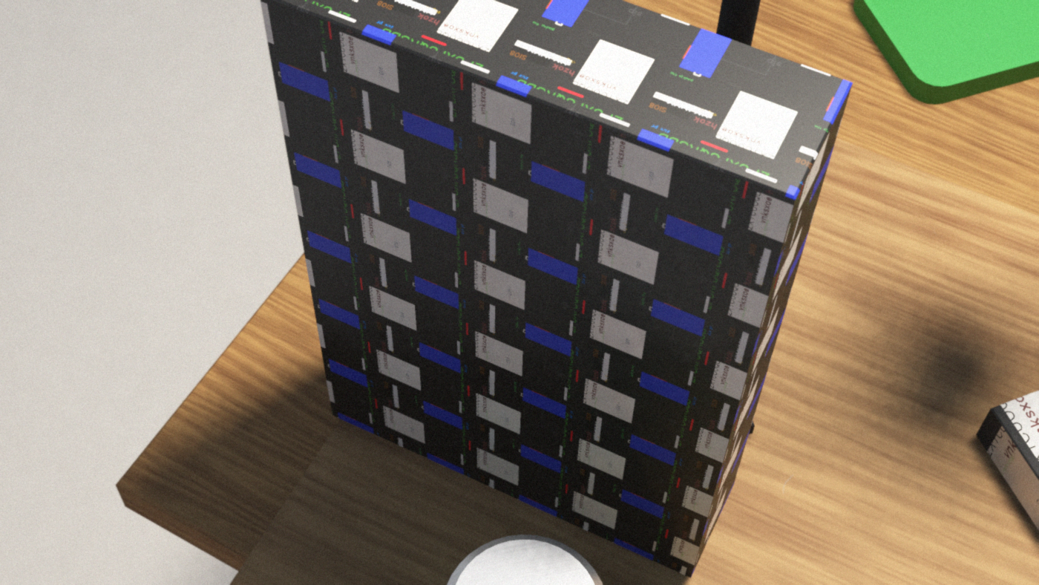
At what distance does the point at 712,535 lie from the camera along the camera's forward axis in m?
0.733

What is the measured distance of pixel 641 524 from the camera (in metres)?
0.700

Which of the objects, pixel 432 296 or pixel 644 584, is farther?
pixel 644 584

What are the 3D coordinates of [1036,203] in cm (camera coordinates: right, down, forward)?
(29.7, -5.1, 85.6)

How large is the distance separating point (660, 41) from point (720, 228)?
0.223 feet

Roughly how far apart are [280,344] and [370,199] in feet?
0.733

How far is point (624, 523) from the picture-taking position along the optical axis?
70.8cm

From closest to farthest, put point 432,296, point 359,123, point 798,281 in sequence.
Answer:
point 359,123
point 432,296
point 798,281

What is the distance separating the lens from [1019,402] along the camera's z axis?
746mm

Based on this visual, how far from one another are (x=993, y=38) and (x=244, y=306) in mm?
1035

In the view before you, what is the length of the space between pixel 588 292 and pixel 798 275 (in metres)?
0.283

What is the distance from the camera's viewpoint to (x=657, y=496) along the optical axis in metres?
0.671

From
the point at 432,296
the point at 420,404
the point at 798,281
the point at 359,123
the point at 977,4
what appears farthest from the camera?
the point at 977,4

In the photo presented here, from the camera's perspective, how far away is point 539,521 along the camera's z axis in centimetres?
73.6

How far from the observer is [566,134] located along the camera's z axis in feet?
1.650

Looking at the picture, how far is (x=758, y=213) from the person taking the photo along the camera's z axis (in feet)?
1.602

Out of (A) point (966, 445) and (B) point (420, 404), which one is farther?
(A) point (966, 445)

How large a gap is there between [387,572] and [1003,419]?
0.313 meters

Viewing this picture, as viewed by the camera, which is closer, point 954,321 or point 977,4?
point 954,321

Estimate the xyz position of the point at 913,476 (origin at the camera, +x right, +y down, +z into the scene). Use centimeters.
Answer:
(19.9, 9.3, 75.4)

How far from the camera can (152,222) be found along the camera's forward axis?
1807 millimetres

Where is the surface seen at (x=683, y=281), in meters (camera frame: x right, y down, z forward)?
(0.059, -0.004, 0.537)

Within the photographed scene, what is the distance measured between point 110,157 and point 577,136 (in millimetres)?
1465
